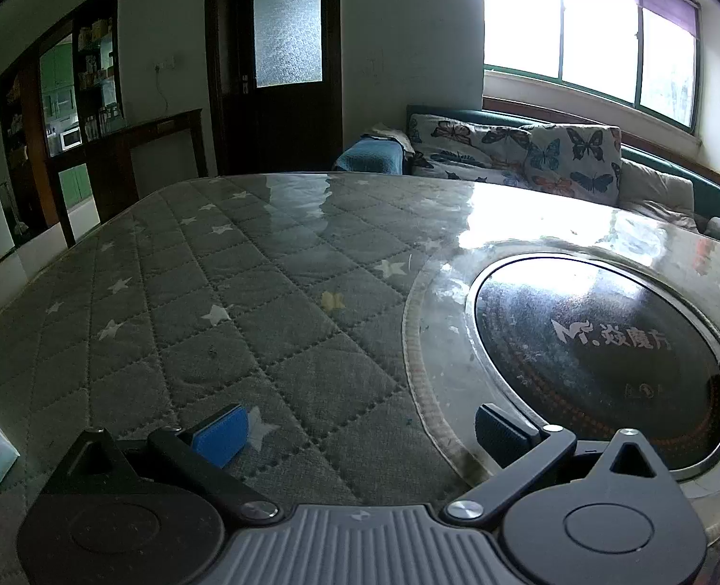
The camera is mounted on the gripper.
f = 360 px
Checking: how far is the tabletop near 246,292 from my camera right now? Round it. Reply in plain English.
The estimated depth of the tabletop near 246,292 from the camera is 25 cm.
What's the depth to the round black cooktop near 598,349? Round it. Reply in plain English.
From the viewpoint of this photo, the round black cooktop near 598,349 is 20 cm away.
quick q: the spot at pixel 622,276 under 10 cm from the cam? Write 1 for yes and 0 for no.
0
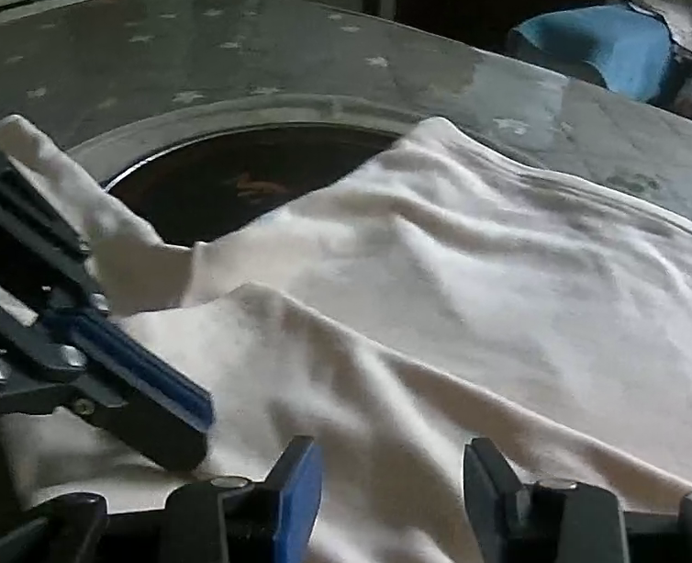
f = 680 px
Checking: how far is the spot at pixel 12,85 from my camera right now? Round it. Reply in plain English.
The estimated depth of the spot at pixel 12,85 from the camera is 52 cm.
What's the depth to the spot at pixel 188,137? Round it. Reply in plain English.
From the viewpoint of this photo, the spot at pixel 188,137 is 43 cm away.
quick q: the spot at pixel 653,133 under 60 cm from the cam? Write 1 for yes and 0 for no.
1
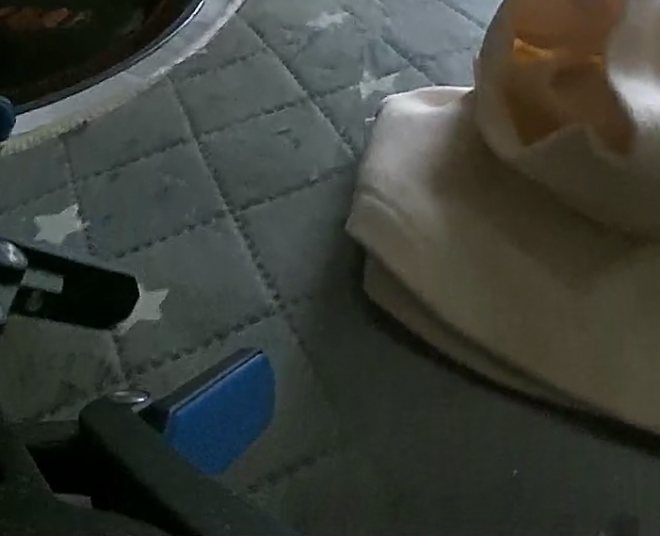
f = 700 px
Checking: how far is the spot at pixel 361,211 from my camera right now? Round it. Reply in plain English.
The estimated depth of the spot at pixel 361,211 from the camera is 25 cm.
What's the depth to the spot at pixel 522,358? Round it. Reply in plain English.
From the viewpoint of this photo, the spot at pixel 522,358 is 21 cm away.
quick q: the spot at pixel 347,489 under 36 cm from the cam? Write 1 for yes and 0 for no.
1
